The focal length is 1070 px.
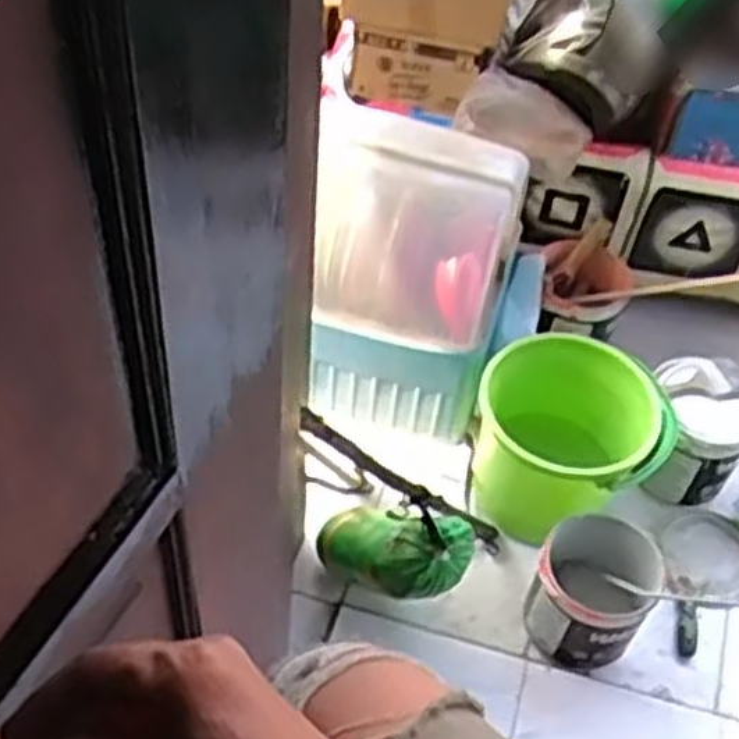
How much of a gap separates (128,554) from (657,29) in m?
1.695

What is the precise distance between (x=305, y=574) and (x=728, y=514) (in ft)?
2.315

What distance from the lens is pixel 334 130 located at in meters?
1.617

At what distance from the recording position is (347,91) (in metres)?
2.031

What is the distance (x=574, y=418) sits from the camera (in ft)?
5.958

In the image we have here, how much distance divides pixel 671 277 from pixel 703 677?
727mm

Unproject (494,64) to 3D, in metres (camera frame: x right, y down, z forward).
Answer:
(0.217, -0.526, 1.905)

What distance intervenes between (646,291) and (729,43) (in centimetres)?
44.7

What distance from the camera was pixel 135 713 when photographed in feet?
1.178

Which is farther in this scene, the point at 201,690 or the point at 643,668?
the point at 643,668

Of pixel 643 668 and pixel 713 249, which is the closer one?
pixel 643 668

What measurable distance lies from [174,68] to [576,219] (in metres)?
0.873

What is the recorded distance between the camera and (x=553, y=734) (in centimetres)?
150.7

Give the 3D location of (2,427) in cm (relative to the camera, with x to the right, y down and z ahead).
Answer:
(-13.4, 2.2, 39.0)

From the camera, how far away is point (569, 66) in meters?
1.791

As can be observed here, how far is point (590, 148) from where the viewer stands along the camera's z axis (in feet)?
6.219

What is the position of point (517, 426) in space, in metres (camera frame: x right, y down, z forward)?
(0.260, 0.102, 1.891)

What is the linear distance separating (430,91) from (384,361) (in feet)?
1.644

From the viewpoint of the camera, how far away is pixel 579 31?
1813mm

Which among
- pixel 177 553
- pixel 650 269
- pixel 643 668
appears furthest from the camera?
pixel 650 269

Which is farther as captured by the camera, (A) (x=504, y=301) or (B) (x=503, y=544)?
(A) (x=504, y=301)

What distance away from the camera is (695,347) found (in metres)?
1.962

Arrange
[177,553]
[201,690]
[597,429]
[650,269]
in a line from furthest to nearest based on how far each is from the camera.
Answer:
[650,269]
[597,429]
[177,553]
[201,690]
